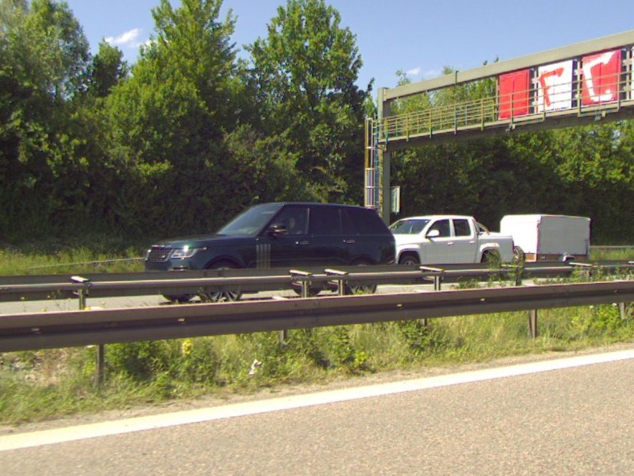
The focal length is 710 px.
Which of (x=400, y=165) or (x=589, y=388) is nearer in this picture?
(x=589, y=388)

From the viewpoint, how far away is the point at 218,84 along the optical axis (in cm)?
4334

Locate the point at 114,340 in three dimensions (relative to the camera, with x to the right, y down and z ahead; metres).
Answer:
(-1.99, 0.96, 6.76)

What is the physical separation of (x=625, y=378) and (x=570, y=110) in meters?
22.4

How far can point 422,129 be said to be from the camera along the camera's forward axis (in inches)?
1327

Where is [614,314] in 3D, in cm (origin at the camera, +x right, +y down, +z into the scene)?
(418, 104, 1040)

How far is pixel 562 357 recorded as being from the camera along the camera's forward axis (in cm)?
786

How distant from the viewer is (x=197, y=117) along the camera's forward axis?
106ft

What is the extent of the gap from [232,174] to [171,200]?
325cm

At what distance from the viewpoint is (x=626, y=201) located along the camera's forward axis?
164 feet

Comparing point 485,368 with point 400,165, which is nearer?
point 485,368

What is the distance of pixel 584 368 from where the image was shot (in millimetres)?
7329

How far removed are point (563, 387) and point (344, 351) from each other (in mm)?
2142

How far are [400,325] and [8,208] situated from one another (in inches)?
939

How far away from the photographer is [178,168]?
107 ft

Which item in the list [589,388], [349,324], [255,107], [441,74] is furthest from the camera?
[255,107]

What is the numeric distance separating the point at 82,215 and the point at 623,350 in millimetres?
25152

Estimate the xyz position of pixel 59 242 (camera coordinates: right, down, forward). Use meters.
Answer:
(-10.42, 0.19, 27.75)

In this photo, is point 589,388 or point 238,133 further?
point 238,133

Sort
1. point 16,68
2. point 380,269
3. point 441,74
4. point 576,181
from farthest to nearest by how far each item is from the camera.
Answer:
point 576,181
point 441,74
point 16,68
point 380,269

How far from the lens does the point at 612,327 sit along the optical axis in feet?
32.0

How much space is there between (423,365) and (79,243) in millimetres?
23587

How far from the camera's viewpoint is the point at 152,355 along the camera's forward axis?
22.7 ft
